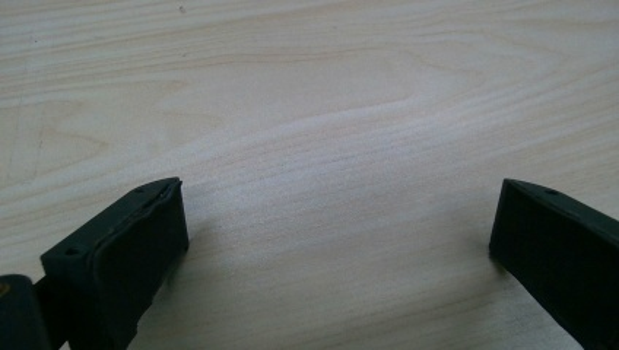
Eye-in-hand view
The point at (x=486, y=250) has a depth from the camera of 4 inches.
The distance from the camera to the point at (x=305, y=257) is 4 inches.
In camera coordinates, the point at (x=504, y=63) has a depth of 5 inches.
The picture puts the point at (x=318, y=96) at a depth of 5 inches.
When the point at (x=137, y=302) and the point at (x=70, y=21) are compared by camera distance, the farther is the point at (x=70, y=21).
